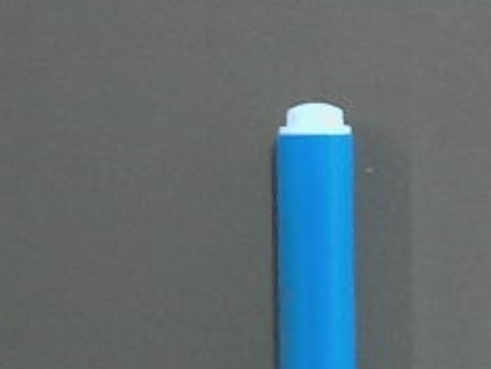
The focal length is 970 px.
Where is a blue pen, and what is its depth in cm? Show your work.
Pixel: (315, 144)
Opposite edges: (281, 343), (354, 342)
Span in the image = √((354 − 281)² + (343 − 342)²) = 73 px
Real span ≈ 1.4 cm
Depth = focal length × real span ÷ span in the image = 970 × 1.4 ÷ 73 = 18.6 cm
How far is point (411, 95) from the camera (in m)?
0.199
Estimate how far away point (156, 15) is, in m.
0.200
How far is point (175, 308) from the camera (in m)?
0.195
